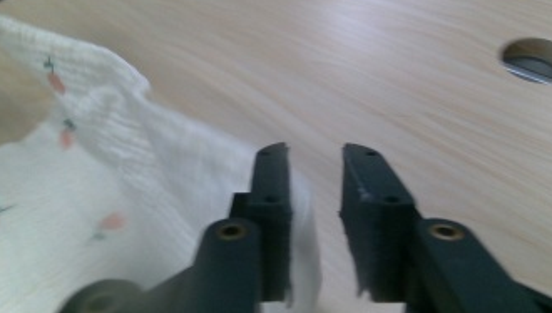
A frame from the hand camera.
what depth is pixel <412, 126> at
Use cm. Leave out the unit. 24.4
the depth at pixel <213, 51> (cm)? Leave out the unit. 32.8
Pixel <106, 220> — depth (cm)? Leave out the unit. 24.4
What's the camera's distance to pixel <417, 104> (cm)? Leave out the unit. 25.3
Pixel <420, 184> — depth (cm)? Leave out the unit. 21.8
